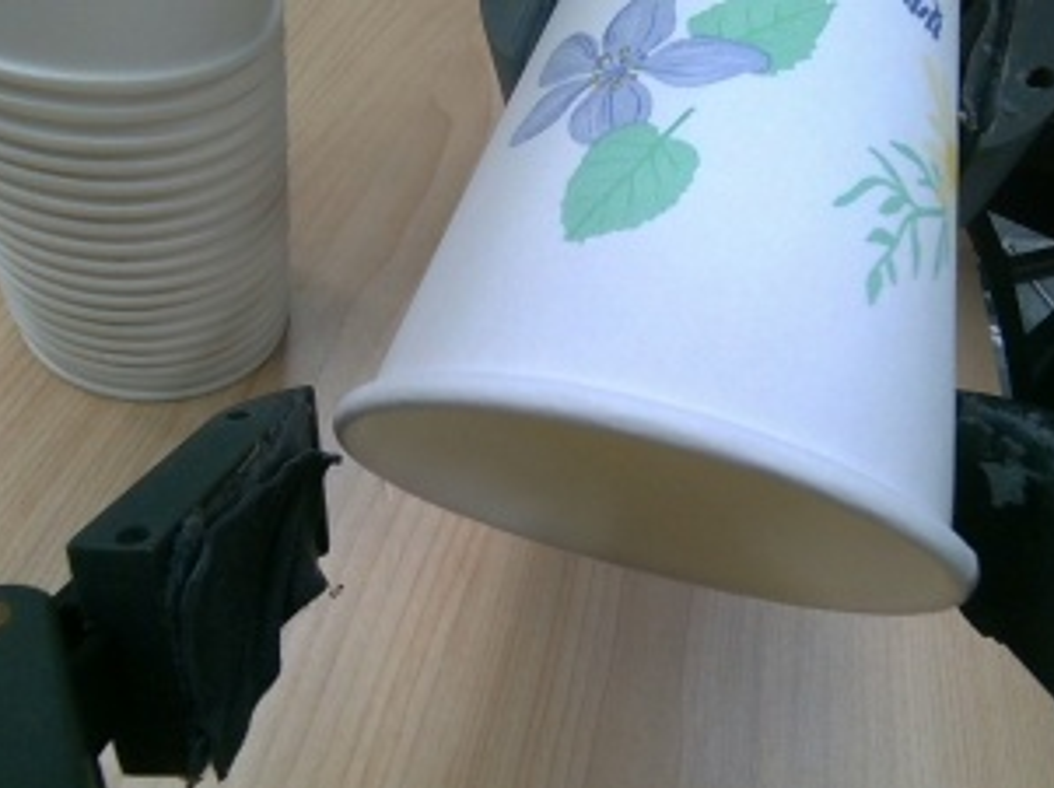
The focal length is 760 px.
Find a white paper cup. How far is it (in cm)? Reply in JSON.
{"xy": [660, 390], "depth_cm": 6.3}
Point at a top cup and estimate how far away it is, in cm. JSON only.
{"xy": [71, 43], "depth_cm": 13.0}
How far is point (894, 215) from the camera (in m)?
0.074
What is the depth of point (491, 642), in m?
0.191
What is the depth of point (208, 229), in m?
0.172
